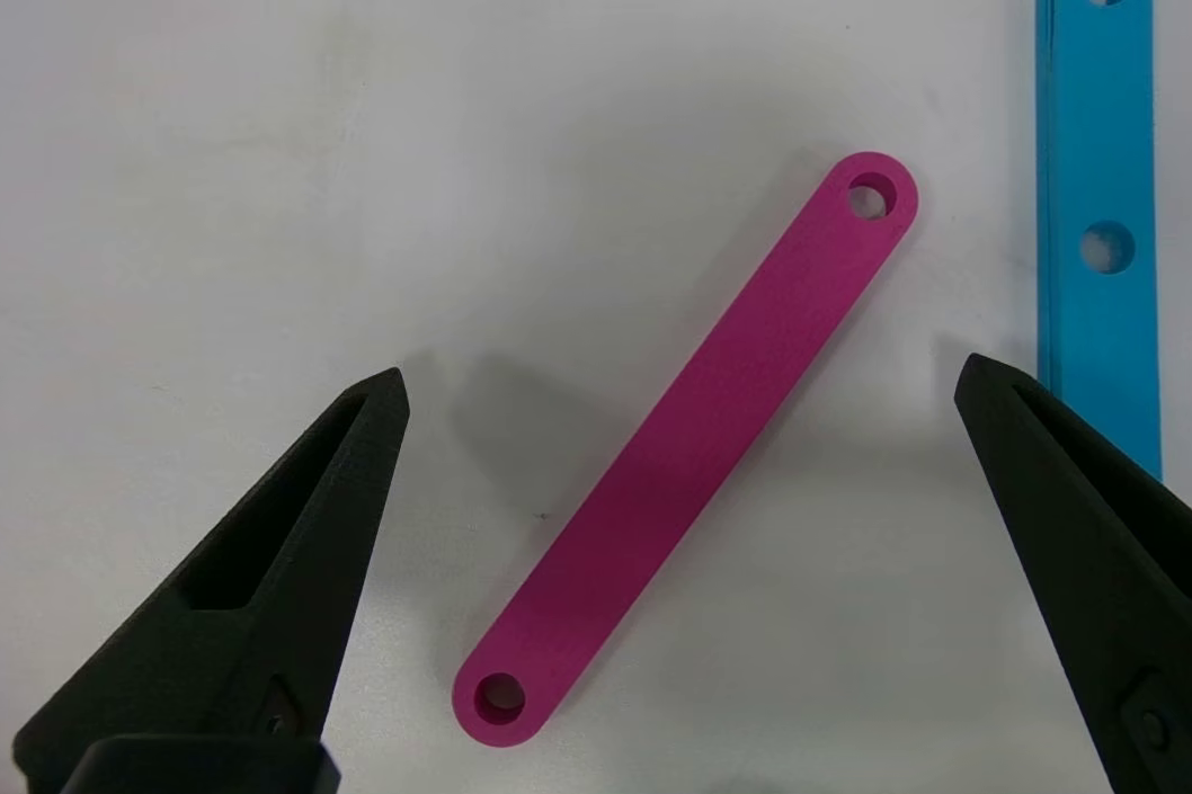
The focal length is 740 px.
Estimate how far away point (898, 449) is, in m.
0.137
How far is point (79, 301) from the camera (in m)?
0.141
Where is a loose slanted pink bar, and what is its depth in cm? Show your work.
Location: (688, 449)
Edge pixels: (471, 737), (899, 162)
Span in pixels = sqrt((899 - 471)**2 + (737 - 162)**2) = 717 px
Physical span ~ 12.8 cm
Distance = focal length * physical span / span in pixels = 740 * 12.8 / 717 = 13.2 cm
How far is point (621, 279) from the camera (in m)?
0.140
